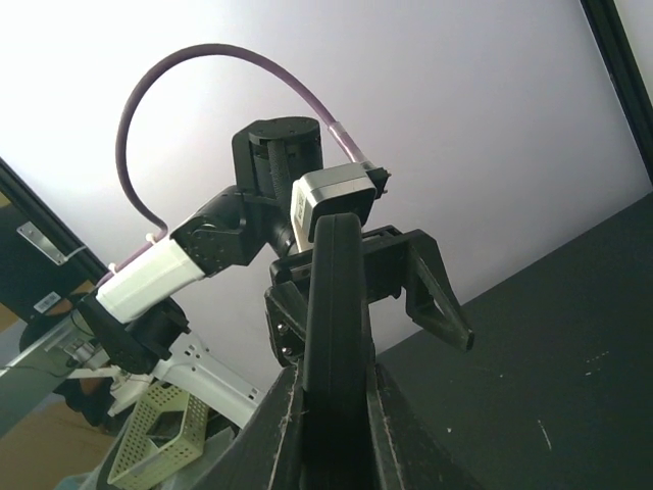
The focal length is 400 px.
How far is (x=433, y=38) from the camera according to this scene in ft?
2.21

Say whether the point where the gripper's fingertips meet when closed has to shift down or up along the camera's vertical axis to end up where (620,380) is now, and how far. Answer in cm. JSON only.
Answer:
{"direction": "down", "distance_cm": 13.2}

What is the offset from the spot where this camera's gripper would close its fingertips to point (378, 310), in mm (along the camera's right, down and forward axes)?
(114, 102, 742)

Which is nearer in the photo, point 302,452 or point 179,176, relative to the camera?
point 302,452

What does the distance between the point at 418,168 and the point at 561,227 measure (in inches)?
12.59

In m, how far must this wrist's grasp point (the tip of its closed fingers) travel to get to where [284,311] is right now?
0.15

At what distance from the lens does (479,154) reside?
74.2cm

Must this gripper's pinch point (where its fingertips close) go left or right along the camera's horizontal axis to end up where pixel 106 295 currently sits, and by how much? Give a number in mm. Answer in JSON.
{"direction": "left", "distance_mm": 261}

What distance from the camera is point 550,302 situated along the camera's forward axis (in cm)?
65.7

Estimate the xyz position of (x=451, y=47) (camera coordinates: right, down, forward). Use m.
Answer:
(0.221, -0.341, 0.679)

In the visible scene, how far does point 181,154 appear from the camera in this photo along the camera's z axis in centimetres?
72.9

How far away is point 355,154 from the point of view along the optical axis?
0.870 ft

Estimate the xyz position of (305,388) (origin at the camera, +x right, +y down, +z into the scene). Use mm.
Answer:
(-3, 29, 81)

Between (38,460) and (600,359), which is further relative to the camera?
(38,460)

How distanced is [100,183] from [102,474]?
677 millimetres

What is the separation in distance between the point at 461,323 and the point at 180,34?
0.66 m

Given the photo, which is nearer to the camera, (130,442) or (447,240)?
(447,240)

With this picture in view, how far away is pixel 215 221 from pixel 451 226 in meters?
0.55

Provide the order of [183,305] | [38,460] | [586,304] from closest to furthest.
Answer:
[586,304], [183,305], [38,460]

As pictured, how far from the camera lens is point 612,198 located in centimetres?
77.9

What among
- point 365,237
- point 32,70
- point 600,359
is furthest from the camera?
point 32,70

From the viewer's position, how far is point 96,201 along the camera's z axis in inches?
29.96

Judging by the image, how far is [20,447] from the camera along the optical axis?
256.8 centimetres

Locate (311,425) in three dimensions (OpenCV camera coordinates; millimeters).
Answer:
(-2, 29, 64)

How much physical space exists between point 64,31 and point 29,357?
0.67m

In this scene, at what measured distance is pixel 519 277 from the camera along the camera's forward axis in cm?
75.3

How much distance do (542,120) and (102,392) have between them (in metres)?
1.65
